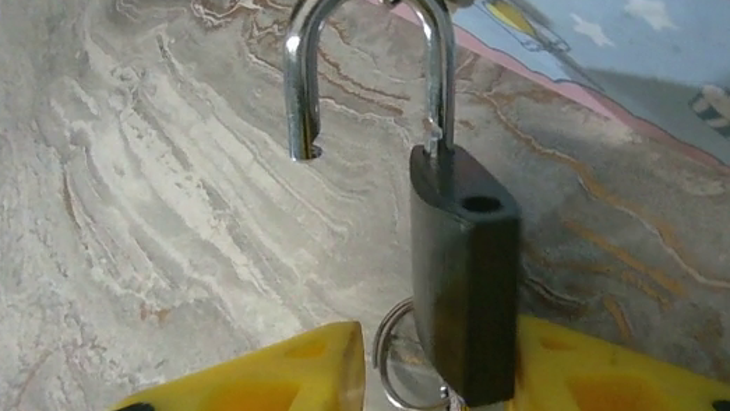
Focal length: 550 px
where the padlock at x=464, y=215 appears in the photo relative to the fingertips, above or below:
Above
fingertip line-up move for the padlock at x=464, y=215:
Right: 0.4 centimetres, up: 3.3 centimetres
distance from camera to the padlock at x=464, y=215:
7.1 centimetres
